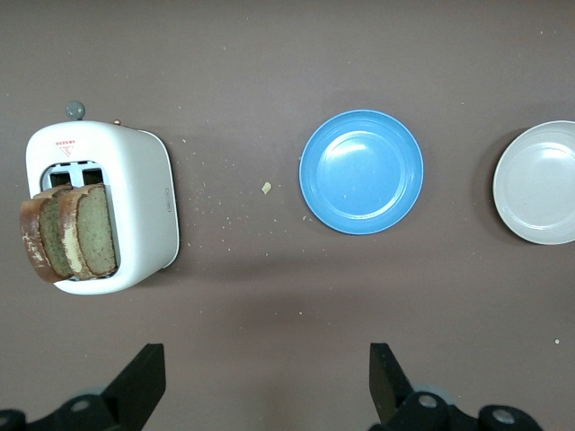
Query: The gripper should steer clear of the bread slice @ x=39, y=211. Does that mean moving down or up in the image?
a: up b: down
Result: b
Query: Is the bread slice left or right of the fingertips from this viewpoint?
a: left b: right
Result: a
Query: Picture the gripper moving 10 cm forward the way it points: would its fingertips end up past the bread slice?
a: Yes b: No
Result: b
Query: With the gripper not moving, is it right or left that the toaster must go in the image to align with it?
a: right b: left
Result: a
Query: gripper needs to close in on the toaster — up or down in the frame?
a: up b: down
Result: a
